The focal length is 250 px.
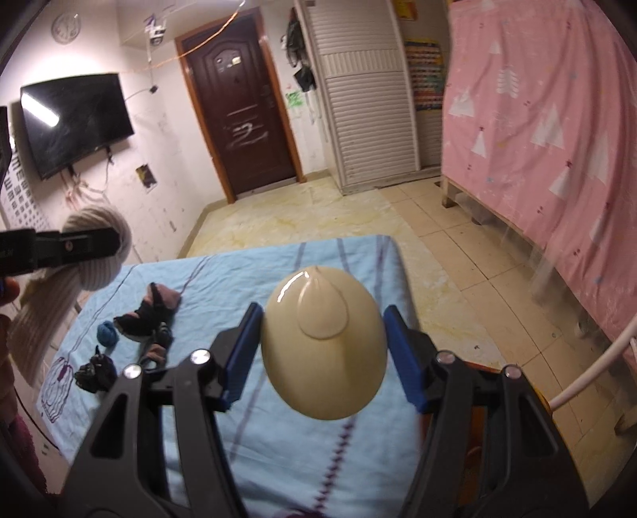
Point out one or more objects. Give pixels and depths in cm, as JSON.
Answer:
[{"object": "cream plastic lid", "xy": [323, 344], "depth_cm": 8.9}, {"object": "table", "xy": [191, 279], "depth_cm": 31.3}]

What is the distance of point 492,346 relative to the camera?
79.4cm

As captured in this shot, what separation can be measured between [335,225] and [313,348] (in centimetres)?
168.9

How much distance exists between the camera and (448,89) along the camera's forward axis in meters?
1.158

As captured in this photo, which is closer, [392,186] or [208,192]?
[392,186]

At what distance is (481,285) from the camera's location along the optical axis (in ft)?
3.448

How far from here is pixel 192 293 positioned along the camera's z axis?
288 mm

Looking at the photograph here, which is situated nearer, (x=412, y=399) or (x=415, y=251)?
(x=412, y=399)

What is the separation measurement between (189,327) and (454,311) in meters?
1.079

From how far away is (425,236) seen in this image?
1.454m

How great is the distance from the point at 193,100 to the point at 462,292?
272.8 centimetres

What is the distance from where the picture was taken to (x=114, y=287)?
343mm

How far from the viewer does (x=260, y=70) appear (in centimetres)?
192.7

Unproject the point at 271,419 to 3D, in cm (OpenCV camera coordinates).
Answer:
(-3.8, 12.6, 14.9)

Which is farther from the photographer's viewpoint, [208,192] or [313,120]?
[208,192]

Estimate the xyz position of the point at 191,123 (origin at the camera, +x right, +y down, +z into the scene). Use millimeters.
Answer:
(-1342, -1302, 1998)

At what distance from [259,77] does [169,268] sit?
2.439 meters

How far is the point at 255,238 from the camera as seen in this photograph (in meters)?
1.863
